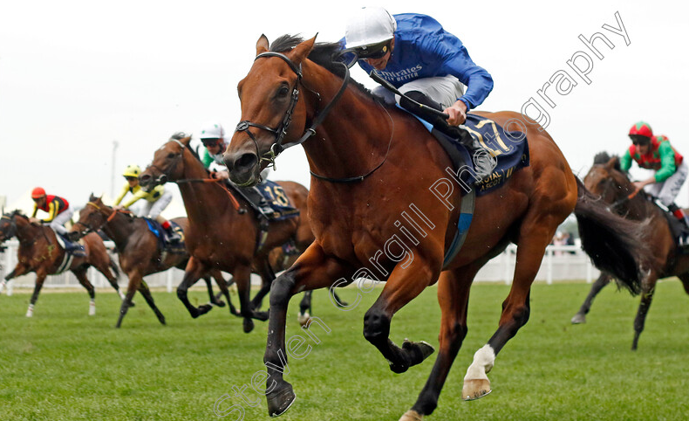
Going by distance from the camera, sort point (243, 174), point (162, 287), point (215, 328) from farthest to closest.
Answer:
point (162, 287) → point (215, 328) → point (243, 174)

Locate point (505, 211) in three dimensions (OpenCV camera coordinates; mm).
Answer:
(961, 8, 9306)

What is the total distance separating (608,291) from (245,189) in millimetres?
27616

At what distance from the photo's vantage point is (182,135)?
772 inches

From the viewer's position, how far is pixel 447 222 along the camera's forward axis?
8.11m

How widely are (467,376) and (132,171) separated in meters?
17.2

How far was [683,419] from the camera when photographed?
383 inches

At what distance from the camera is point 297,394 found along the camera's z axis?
11.6 metres

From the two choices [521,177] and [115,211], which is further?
[115,211]

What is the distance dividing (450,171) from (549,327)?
14768 millimetres

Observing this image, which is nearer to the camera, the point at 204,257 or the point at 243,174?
the point at 243,174

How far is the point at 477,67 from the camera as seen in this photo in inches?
347

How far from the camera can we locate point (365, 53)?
26.8 ft

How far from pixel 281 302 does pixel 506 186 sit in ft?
7.02

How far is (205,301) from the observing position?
3225cm

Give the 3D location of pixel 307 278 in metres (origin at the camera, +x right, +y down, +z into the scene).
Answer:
(-0.19, 0.34, 7.82)

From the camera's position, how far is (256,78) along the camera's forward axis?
6.76 m

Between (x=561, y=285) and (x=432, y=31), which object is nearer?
(x=432, y=31)

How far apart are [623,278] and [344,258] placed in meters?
5.31

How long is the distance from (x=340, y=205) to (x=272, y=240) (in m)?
12.3

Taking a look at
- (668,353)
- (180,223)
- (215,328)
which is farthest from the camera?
(180,223)

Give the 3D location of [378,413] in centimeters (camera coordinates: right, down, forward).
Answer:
(22, 132, 1018)

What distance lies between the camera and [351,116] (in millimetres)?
7640
